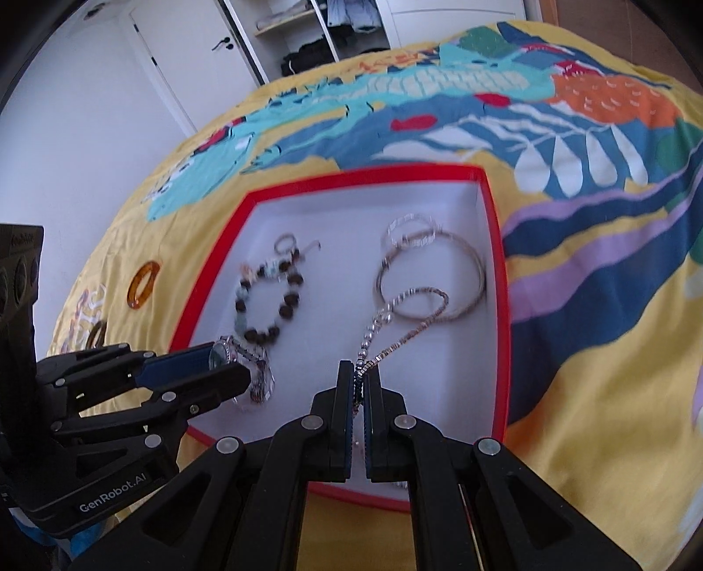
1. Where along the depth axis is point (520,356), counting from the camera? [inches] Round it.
5 in
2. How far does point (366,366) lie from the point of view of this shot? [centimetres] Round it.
11 cm
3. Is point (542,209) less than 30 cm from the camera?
Yes
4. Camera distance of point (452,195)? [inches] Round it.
7 in
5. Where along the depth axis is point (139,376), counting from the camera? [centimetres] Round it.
11 cm
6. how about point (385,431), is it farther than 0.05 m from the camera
Yes
